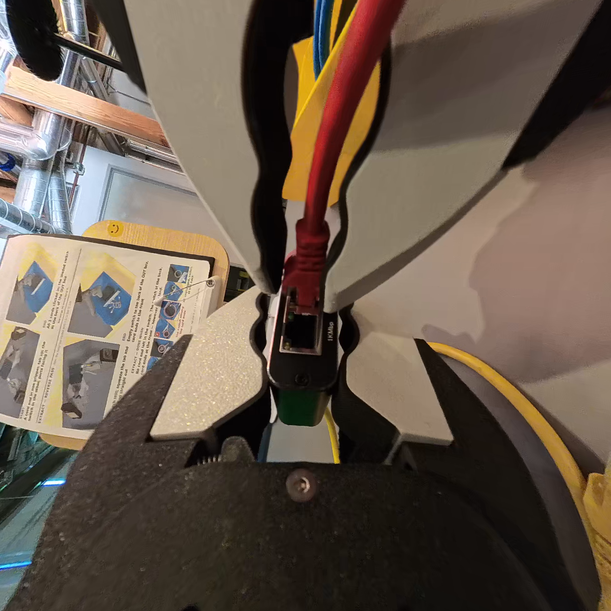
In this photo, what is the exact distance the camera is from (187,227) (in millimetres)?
3858

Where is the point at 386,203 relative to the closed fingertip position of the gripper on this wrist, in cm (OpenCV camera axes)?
(1.7, -1.2, -9.3)

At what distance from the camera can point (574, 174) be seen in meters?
0.115

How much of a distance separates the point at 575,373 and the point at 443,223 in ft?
0.346

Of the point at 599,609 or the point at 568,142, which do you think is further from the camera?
the point at 568,142

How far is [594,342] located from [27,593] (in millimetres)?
169

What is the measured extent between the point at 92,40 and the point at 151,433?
6022 millimetres

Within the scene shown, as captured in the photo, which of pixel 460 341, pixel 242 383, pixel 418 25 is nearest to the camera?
pixel 418 25

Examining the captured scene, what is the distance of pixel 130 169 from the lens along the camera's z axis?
11.665ft

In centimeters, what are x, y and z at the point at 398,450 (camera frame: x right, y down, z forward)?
(2.3, 3.5, 6.2)

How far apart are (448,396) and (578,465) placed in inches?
3.04

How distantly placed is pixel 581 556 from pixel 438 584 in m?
0.108

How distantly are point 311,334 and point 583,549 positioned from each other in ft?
0.412

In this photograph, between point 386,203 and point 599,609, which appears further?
point 599,609

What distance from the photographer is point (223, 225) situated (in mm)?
65

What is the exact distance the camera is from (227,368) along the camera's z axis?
0.079 meters

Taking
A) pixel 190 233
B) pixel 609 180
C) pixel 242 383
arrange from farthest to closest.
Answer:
1. pixel 190 233
2. pixel 609 180
3. pixel 242 383

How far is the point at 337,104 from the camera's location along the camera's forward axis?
0.147 ft

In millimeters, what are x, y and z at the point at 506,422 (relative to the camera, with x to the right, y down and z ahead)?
(96, 56, 122)

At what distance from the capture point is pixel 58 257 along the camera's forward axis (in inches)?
15.50

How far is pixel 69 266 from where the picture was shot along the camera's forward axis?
0.391 meters

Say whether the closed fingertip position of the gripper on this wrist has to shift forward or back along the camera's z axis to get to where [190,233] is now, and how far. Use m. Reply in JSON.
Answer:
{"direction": "forward", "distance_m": 0.259}

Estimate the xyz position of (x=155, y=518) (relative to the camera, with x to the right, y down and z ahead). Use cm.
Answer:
(-2.6, 3.7, 4.5)

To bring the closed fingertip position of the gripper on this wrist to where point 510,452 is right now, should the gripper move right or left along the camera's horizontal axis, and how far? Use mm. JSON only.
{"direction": "right", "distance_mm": 49}

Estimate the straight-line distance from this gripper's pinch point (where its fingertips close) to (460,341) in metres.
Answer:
0.097

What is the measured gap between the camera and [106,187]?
11.261ft

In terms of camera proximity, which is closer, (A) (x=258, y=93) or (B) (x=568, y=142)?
(A) (x=258, y=93)
